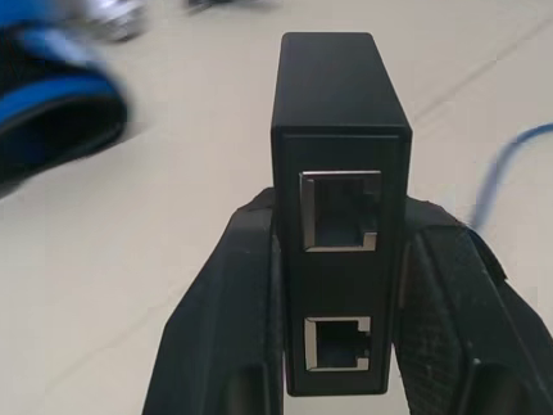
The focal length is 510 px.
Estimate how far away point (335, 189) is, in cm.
7.3
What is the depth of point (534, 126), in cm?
37.7
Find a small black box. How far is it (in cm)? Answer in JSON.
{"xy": [340, 130], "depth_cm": 7.1}
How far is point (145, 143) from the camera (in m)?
0.366
